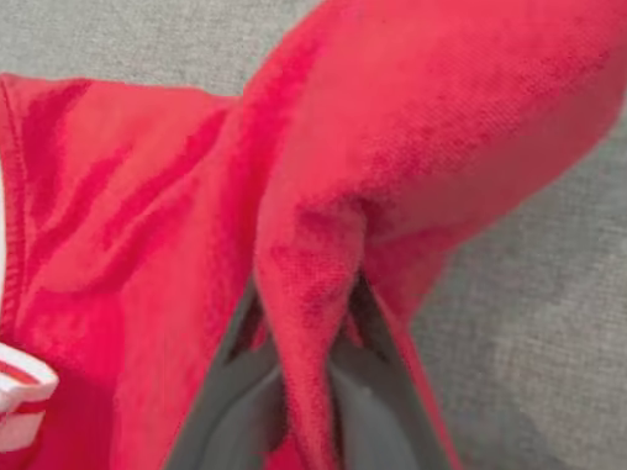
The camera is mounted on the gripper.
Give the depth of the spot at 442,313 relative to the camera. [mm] 144
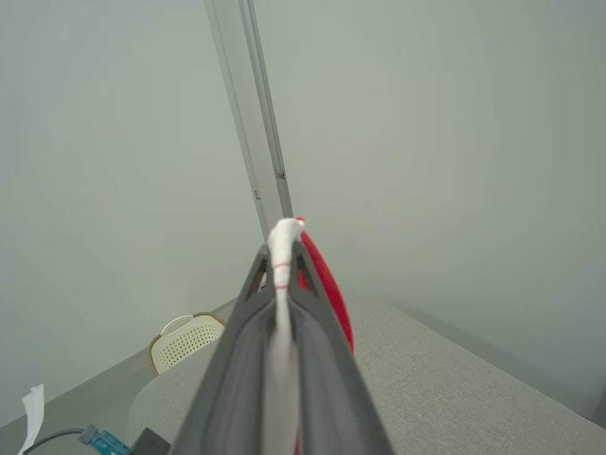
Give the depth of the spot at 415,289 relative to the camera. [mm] 857
